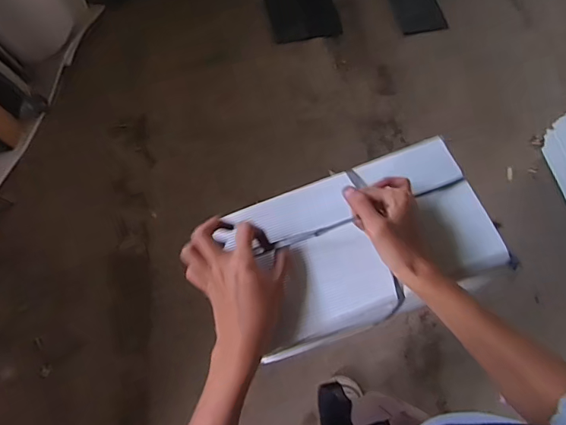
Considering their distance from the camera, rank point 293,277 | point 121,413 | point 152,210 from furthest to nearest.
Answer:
point 152,210 > point 121,413 > point 293,277

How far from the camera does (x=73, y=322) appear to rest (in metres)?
1.349

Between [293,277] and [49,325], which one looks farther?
[49,325]

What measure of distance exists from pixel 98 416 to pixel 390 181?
47.75 inches

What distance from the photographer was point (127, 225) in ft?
4.892

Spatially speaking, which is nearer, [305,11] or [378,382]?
[378,382]

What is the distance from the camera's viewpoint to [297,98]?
1.789m

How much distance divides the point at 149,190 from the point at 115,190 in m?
0.110

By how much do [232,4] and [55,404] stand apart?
5.035 feet

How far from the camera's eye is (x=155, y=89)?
5.484ft

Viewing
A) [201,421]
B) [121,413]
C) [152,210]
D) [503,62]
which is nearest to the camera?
[201,421]

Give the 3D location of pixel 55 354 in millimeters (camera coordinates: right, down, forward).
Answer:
(-661, 414, 1312)

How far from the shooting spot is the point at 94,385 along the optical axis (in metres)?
1.305

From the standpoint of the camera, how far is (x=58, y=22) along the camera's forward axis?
1.809m

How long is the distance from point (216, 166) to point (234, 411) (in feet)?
4.191

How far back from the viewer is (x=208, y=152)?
1620 millimetres

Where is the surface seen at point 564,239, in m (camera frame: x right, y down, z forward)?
(0.994, 0.097, 1.500)

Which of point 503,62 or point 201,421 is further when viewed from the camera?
point 503,62

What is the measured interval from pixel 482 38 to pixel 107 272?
64.70 inches

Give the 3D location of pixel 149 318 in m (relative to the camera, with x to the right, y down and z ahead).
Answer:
(-0.420, 0.333, 1.406)

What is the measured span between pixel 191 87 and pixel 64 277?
81.6 centimetres

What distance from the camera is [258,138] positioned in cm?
169.9

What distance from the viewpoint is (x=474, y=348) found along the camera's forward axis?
1.309 ft
